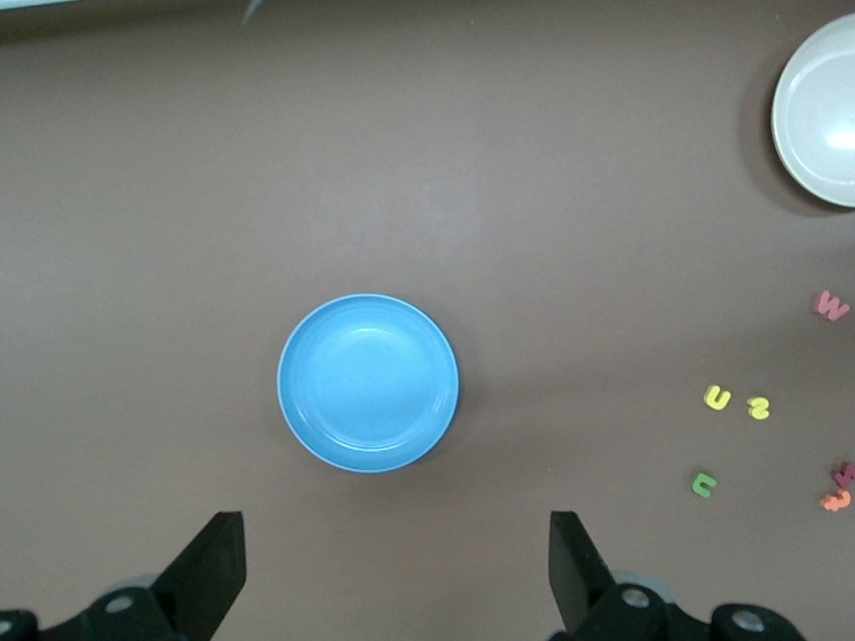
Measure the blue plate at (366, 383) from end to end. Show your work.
Real span ≈ 19.6 cm
Opposite edges: (278, 383), (457, 383)
Span in pixels = 457 - 278 = 179 px
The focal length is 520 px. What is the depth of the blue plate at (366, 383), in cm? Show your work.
Depth = focal length · real span / span in pixels = 520 · 19.6 / 179 = 56.9 cm
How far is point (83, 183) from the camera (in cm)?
57.1
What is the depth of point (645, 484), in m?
0.59
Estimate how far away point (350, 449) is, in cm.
58.4
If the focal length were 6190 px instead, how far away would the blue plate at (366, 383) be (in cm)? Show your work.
Depth = focal length · real span / span in pixels = 6190 · 19.6 / 179 = 677.8 cm
